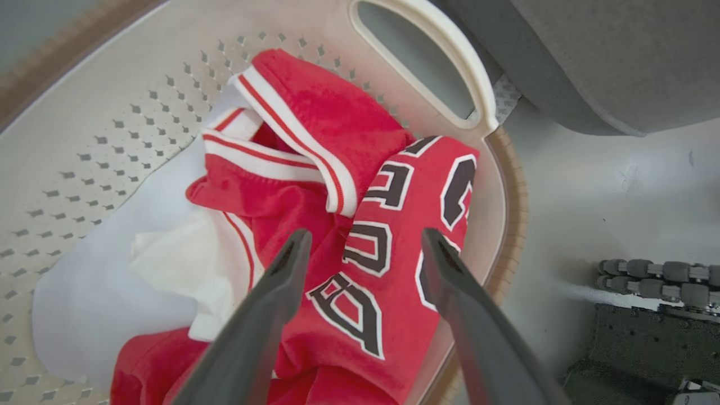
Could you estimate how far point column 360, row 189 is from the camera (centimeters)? 15.6 centimetres
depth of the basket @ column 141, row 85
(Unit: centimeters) 15.4 centimetres
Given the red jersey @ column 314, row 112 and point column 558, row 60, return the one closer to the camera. the red jersey @ column 314, row 112
